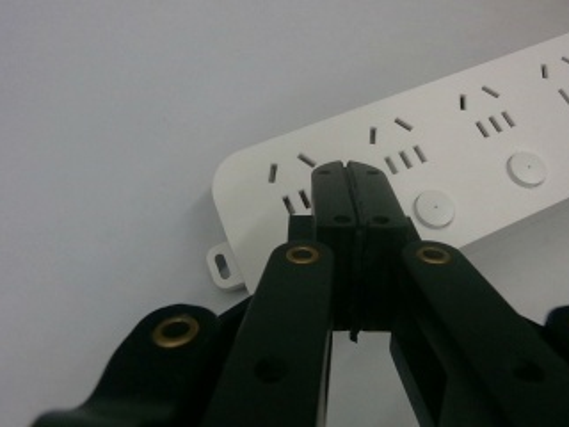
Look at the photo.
Say the button at <434, 207> is blown leftward. Does it drift toward the middle or the edge of the image?
the middle
Which vertical line of a 3x3 composition grid lies farther from the button at <434, 207>: left or right?
left
If air were blown at the power strip from the outside inward toward the photo's middle, which way would the power strip be pushed, right or left?
left
Sliding the power strip straight sideways out of the frame, which way is the longer trip, right or left?
left
